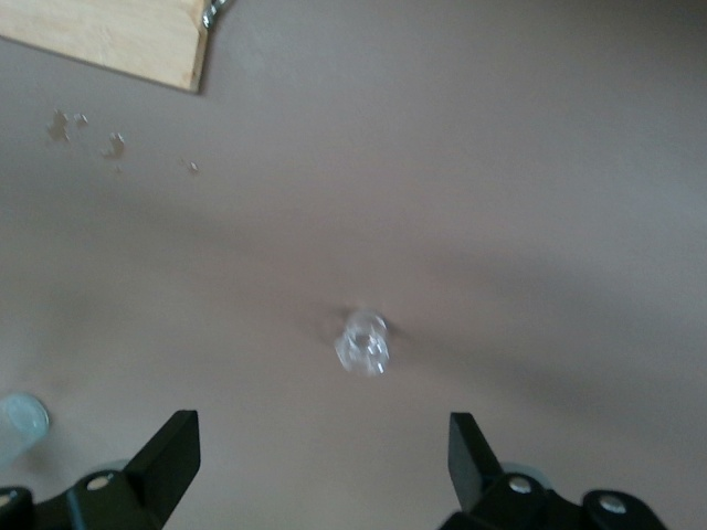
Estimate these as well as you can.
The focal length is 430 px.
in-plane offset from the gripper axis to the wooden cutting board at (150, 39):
18 centimeters left and 25 centimeters up.
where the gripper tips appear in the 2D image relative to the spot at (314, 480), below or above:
Above.
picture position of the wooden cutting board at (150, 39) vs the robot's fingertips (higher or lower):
Higher.
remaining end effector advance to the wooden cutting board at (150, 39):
27 centimeters.
